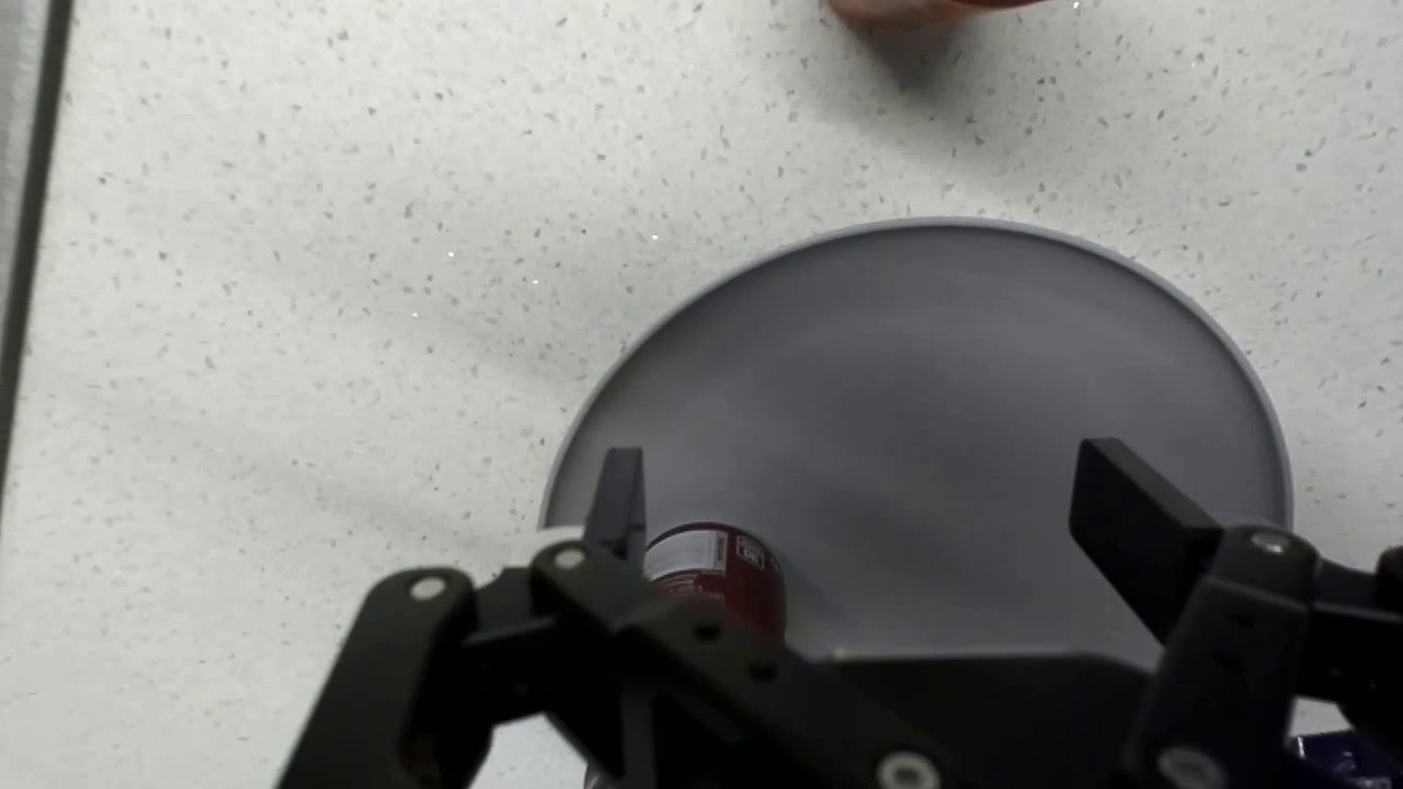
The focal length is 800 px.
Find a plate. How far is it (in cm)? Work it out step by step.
Location: (931, 351)
Edge pixels: (570, 429), (1286, 450)
Size in pixels = √((1286 - 570)² + (450 - 429)²) = 716 px
Actual size ≈ 23.7 cm
Depth = focal length × actual size / size in pixels = 800 × 23.7 / 716 = 26.5 cm
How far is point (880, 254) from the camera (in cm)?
24.9
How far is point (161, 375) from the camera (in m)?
0.28
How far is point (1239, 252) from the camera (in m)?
0.26
